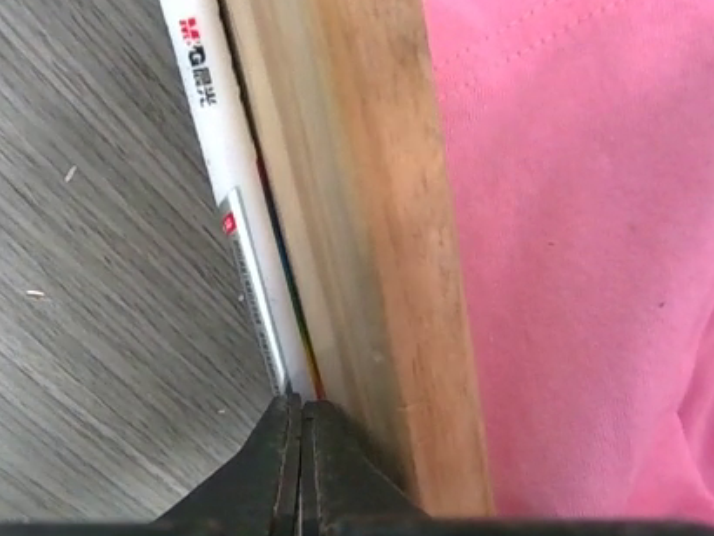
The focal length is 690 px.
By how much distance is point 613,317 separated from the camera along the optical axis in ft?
0.43

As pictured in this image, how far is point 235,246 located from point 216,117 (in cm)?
2.5

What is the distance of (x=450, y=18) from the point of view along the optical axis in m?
0.14

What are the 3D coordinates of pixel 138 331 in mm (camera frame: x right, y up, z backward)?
(-46, -13, -142)

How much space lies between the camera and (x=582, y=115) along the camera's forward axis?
0.14 meters

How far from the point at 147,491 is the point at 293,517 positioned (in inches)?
3.18

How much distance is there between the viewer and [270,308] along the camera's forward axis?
0.454ft

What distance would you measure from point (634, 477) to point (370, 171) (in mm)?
82

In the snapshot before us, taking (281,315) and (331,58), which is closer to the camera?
(331,58)

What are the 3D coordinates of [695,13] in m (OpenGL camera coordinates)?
(0.063, 0.047, -0.136)

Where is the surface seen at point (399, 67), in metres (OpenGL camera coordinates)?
(0.006, 0.027, -0.095)

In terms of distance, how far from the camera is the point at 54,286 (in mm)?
133

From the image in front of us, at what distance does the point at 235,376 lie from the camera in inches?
6.00

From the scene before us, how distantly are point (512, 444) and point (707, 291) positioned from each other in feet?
0.16

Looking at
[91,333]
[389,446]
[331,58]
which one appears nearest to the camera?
[331,58]

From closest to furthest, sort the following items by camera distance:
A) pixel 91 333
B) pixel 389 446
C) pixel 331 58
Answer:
pixel 331 58 < pixel 389 446 < pixel 91 333

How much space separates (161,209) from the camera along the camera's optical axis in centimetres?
13.8

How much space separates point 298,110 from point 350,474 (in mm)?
55

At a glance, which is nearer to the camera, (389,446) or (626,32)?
(389,446)

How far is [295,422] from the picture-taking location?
0.12 metres

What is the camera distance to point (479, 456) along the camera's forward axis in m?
0.12

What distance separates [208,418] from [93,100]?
72 mm

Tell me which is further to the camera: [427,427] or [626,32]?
[626,32]
